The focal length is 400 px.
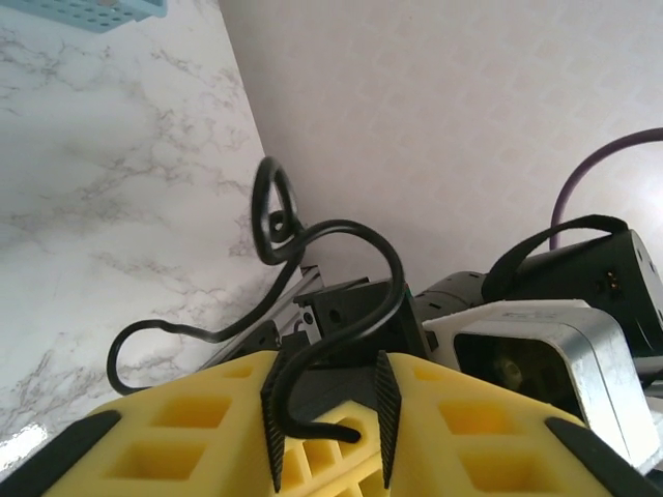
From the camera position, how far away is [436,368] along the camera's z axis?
8.1cm

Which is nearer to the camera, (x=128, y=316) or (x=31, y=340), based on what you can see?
(x=31, y=340)

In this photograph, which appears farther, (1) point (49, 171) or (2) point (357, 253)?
(2) point (357, 253)

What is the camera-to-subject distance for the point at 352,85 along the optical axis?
0.68 meters

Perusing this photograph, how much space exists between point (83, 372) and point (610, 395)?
36.6 centimetres

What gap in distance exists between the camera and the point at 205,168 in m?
0.53

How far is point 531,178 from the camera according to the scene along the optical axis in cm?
62.7

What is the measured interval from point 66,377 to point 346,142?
1.766 ft

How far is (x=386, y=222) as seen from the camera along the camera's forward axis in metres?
0.72

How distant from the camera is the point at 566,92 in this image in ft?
1.90

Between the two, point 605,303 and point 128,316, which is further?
point 128,316

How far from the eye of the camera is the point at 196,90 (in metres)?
0.55

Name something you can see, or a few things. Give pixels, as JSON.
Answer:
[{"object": "black cable", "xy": [354, 229]}]

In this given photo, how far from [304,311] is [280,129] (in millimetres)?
614

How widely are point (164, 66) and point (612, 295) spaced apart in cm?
52.1

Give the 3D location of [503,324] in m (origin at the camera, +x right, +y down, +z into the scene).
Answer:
(0.053, 0.023, 0.121)

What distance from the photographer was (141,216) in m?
0.42

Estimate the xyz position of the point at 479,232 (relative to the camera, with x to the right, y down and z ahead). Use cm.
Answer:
(25.1, -2.5, 67.6)
